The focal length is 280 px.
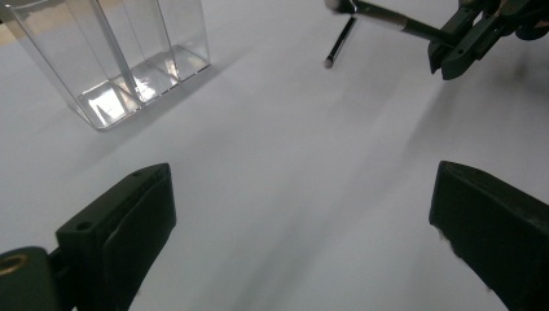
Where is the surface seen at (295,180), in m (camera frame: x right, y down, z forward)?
(0.015, 0.019, 0.210)

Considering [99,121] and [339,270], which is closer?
[339,270]

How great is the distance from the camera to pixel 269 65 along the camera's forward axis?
0.293m

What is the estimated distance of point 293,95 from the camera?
0.875 ft

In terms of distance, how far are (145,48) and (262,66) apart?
0.375 ft

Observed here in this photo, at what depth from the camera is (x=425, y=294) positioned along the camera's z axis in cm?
16.4

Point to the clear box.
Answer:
(117, 58)

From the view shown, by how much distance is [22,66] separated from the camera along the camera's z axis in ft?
0.917

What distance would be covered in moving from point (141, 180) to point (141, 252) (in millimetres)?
19

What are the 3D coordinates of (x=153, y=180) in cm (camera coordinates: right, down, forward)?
(-3.5, 0.7, 8.0)

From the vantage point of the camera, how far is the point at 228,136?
0.766 ft

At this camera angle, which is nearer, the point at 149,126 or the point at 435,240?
the point at 435,240

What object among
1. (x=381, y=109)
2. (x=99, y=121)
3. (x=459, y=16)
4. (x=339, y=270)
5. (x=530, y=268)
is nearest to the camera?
(x=530, y=268)

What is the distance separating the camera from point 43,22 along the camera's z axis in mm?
162

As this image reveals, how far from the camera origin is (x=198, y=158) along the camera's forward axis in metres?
0.219

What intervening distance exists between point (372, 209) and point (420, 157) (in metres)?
0.067

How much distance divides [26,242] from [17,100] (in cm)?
14.9

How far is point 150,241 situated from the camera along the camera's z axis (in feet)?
0.251
